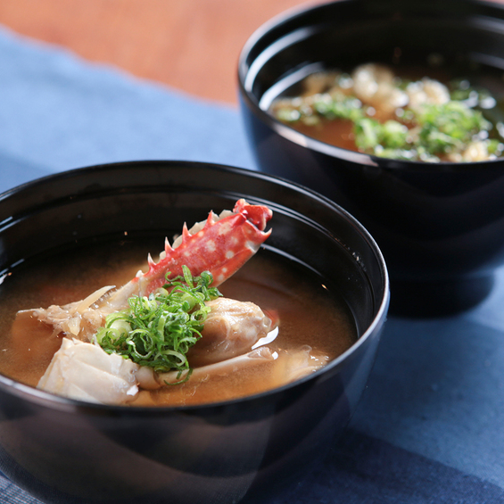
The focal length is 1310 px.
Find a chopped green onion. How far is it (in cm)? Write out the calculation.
Position in the image: (161, 324)
Endpoints: (108, 352), (215, 287)
Apparent size = sqrt((215 - 108)**2 + (352 - 287)**2) = 125 px
Actual size ~ 3.3 cm
Depth = focal length * actual size / apparent size = 1310 * 3.3 / 125 = 34.6 cm
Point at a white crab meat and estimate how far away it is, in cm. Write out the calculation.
Position in the image: (94, 374)
Endpoints: (46, 368), (158, 385)
Apparent size = sqrt((158 - 46)**2 + (385 - 368)**2) = 113 px
Actual size ~ 2.8 cm
Depth = focal length * actual size / apparent size = 1310 * 2.8 / 113 = 32.5 cm
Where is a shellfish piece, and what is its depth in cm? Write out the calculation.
Position in the image: (185, 251)
Endpoints: (16, 324), (270, 217)
Apparent size = sqrt((270 - 16)**2 + (324 - 217)**2) = 276 px
Actual size ~ 7.6 cm
Depth = focal length * actual size / apparent size = 1310 * 7.6 / 276 = 36.1 cm
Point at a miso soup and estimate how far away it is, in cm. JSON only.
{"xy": [116, 266], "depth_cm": 38.9}
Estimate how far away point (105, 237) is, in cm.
39.7
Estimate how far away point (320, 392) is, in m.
0.309
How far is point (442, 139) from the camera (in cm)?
44.2
